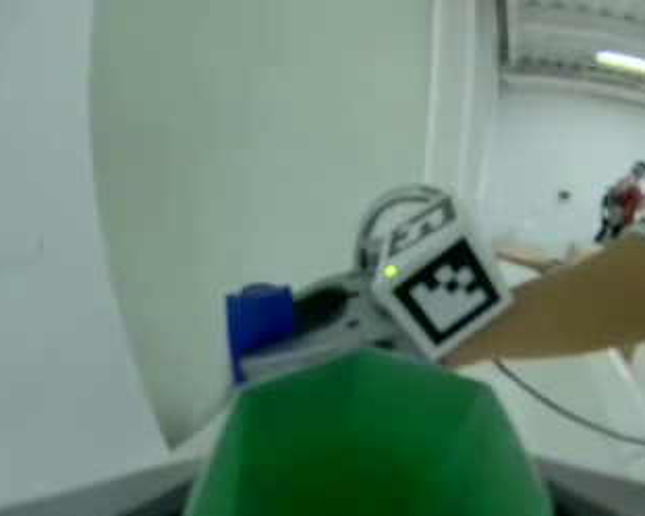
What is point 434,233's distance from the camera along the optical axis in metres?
0.172

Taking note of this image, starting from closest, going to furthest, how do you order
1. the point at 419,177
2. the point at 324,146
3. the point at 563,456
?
the point at 563,456 → the point at 324,146 → the point at 419,177

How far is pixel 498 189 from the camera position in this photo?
4219 mm

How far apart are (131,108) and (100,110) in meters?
0.037

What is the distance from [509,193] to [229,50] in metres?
4.789

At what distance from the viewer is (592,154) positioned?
11.191ft

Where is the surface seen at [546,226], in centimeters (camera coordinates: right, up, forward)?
(333.6, 55.2, 398.5)

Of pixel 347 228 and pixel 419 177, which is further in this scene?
pixel 419 177

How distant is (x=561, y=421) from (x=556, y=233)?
4.762 metres

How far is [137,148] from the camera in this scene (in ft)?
1.115

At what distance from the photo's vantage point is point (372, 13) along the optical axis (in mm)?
787

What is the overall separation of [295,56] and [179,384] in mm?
598

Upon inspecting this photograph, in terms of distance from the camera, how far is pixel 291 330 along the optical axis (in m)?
0.232

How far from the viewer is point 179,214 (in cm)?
40.2

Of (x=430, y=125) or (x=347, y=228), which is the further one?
(x=430, y=125)

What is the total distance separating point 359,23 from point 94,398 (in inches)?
37.12

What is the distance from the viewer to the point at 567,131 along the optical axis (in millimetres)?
3522

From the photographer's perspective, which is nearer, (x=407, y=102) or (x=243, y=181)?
(x=243, y=181)

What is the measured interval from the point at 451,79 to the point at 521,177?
3.473 metres

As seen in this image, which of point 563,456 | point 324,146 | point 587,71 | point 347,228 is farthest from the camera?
point 587,71

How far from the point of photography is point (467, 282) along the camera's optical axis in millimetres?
165

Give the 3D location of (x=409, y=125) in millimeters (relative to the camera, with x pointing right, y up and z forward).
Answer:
(348, 558, 1221)

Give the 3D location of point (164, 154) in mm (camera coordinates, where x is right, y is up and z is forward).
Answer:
(-198, 132, 372)
